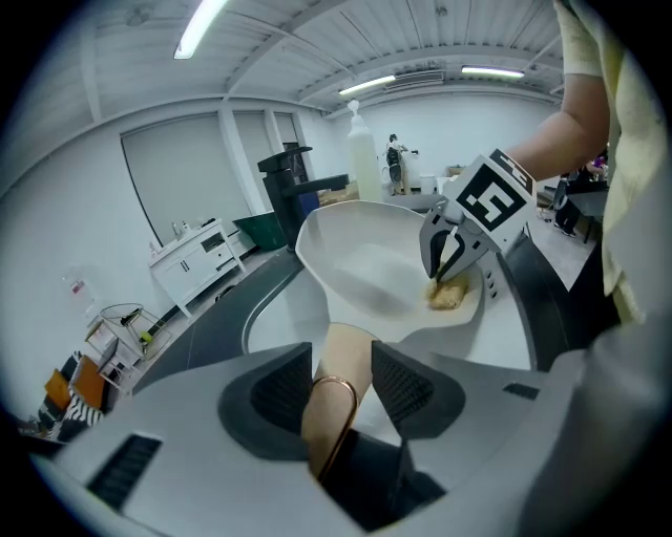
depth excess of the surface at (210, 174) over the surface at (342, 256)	1.60 m.
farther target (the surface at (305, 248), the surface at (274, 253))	The surface at (274, 253).
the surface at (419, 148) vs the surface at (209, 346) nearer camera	The surface at (209, 346).
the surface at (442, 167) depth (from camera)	3.19 m.
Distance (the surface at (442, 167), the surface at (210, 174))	4.96 m.
